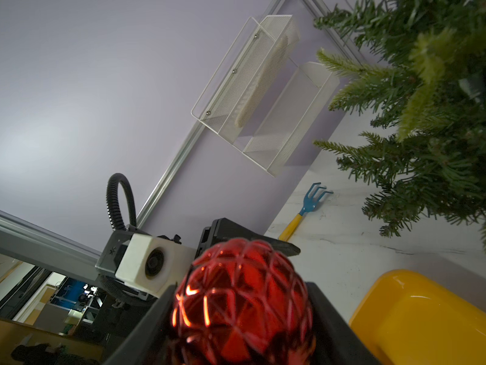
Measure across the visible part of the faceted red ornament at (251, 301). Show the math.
Physical size ~ 4.7 cm
Edge pixels: (174, 301), (309, 301)
Size in the image = 309 - 174 = 135 px
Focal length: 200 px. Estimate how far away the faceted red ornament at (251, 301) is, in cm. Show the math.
Depth = focal length * physical size / size in the image = 200 * 4.7 / 135 = 7.0 cm
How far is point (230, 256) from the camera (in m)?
0.08
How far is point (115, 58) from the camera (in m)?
0.56
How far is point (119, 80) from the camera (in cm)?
57.1
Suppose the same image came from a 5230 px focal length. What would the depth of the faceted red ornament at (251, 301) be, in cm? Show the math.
Depth = focal length * physical size / size in the image = 5230 * 4.7 / 135 = 182.1 cm
